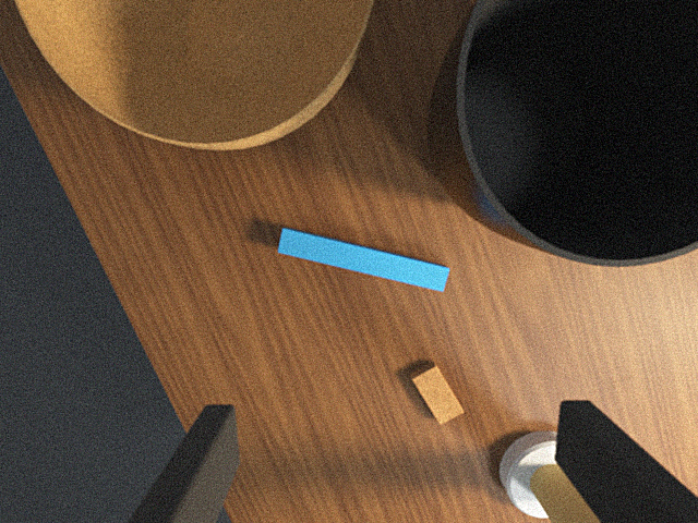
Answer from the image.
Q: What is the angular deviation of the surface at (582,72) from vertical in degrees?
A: about 18 deg
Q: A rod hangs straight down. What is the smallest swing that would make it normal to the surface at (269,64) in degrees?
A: about 0 deg
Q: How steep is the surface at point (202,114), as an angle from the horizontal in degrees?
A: about 46 deg
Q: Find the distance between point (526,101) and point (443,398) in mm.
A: about 288 millimetres
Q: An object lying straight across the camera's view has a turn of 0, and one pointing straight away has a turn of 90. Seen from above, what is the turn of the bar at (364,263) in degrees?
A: about 14 deg
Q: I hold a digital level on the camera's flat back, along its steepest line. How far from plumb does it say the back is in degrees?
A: about 80 deg
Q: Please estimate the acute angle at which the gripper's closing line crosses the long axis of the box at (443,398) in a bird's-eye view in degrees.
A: about 60 deg
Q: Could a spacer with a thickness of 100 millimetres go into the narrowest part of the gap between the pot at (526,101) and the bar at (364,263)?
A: no
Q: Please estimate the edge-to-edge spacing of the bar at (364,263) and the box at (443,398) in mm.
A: about 78 millimetres
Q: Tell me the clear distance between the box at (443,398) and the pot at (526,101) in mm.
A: about 148 millimetres
